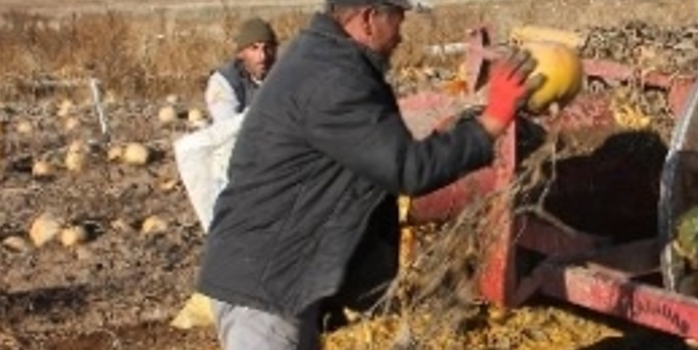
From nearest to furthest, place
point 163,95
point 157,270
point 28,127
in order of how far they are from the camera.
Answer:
1. point 157,270
2. point 28,127
3. point 163,95

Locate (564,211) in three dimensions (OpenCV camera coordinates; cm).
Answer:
(92, 16, 646)

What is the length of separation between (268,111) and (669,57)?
3986 millimetres

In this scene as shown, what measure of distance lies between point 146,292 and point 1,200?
3.57 m

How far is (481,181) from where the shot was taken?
5.85m

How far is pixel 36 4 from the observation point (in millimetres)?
65152

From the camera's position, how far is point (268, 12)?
4313 cm

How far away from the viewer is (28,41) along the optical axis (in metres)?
22.7

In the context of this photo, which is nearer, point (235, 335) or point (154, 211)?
point (235, 335)

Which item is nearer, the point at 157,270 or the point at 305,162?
the point at 305,162

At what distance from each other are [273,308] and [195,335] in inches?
119

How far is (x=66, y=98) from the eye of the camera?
19.0 meters

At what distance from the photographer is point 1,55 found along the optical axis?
21.8 m

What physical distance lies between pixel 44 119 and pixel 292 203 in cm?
1210

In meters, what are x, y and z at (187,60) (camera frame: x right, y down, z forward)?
(-2.23, -1.59, 21.35)

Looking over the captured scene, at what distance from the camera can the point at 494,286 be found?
5.49m

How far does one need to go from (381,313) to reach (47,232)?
5.78 metres

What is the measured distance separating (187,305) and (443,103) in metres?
2.43

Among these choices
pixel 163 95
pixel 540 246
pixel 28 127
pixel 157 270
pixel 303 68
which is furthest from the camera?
pixel 163 95

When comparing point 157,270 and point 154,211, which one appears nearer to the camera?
point 157,270

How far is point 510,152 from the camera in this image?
5477mm

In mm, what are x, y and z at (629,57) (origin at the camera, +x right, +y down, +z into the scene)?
(1507, -629, 8078)

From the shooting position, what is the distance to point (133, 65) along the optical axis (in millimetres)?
20831
